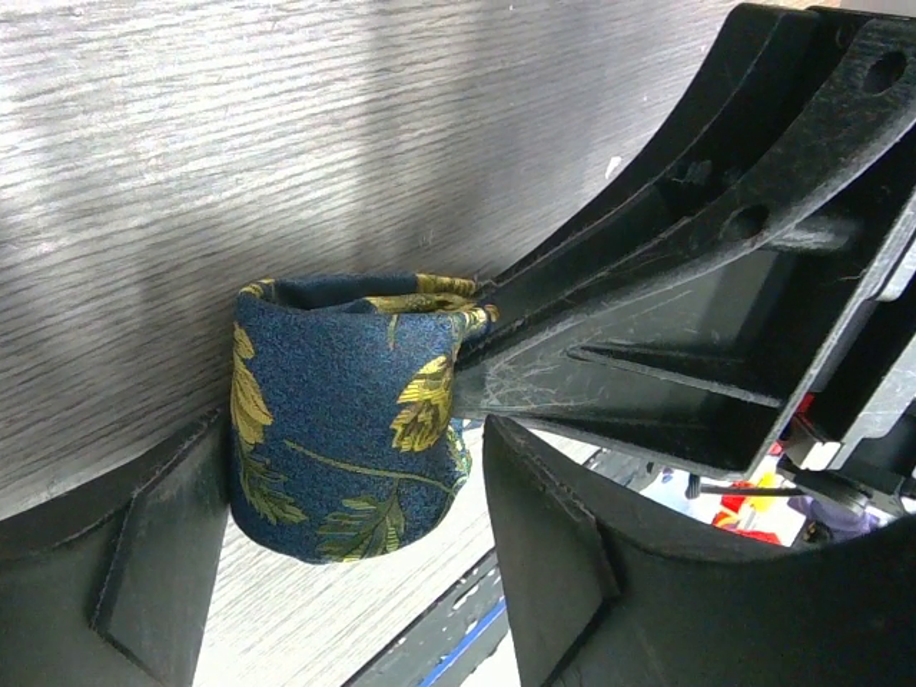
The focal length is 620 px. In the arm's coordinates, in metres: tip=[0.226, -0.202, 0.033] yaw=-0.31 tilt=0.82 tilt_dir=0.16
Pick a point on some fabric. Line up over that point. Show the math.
Fabric: at (351, 464)
Where the gripper would land: (355, 421)
Gap right in the image ≈ -0.017 m
Gap up in the image ≈ 0.008 m, after correcting for the viewing angle (in raw pixels, the point is below the landing spot)
Image right, in the arm's axes = (cos(yaw), sin(yaw)) = (cos(-0.31), sin(-0.31)) = (0.952, -0.305)
Image up, in the arm's axes = (-sin(yaw), cos(yaw)) = (0.305, 0.952)
Move = gap right × image right + gap up × image up = -0.017 × (0.952, -0.305) + 0.008 × (0.305, 0.952) = (-0.014, 0.013) m
New position = tip + move = (0.226, -0.202) + (-0.014, 0.013) = (0.212, -0.189) m
Distance to move = √((-0.014)² + 0.013²) = 0.019 m
Lined up to begin with (within 0.02 m)? 0.019 < 0.02, so yes
